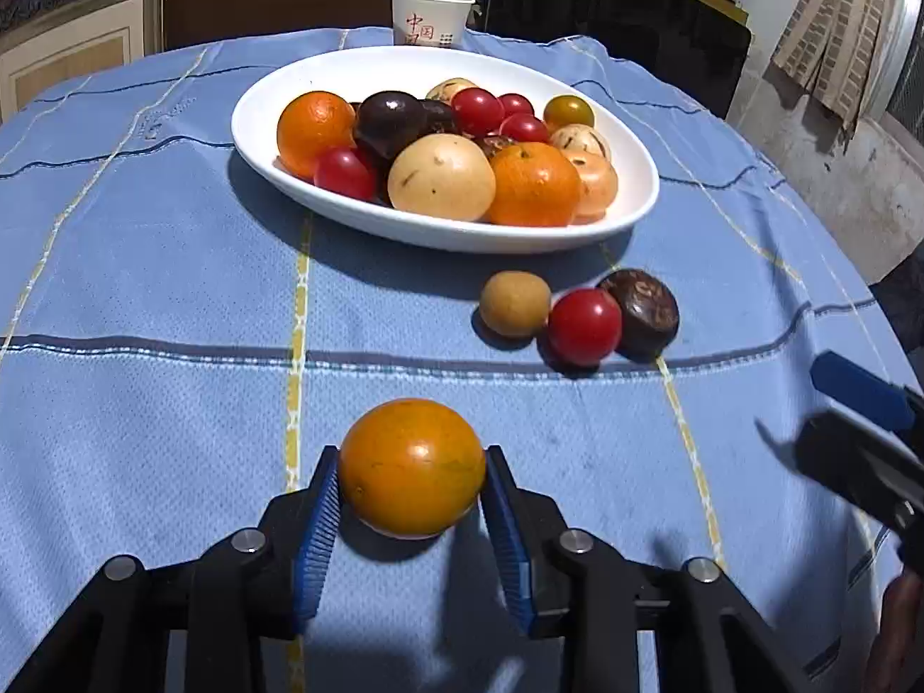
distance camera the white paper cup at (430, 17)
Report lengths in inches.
10.9 in
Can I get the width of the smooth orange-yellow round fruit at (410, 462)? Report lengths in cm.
3.5 cm
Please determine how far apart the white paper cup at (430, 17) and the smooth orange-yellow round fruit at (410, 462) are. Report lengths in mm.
345 mm
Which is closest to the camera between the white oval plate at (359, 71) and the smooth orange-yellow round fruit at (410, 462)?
the smooth orange-yellow round fruit
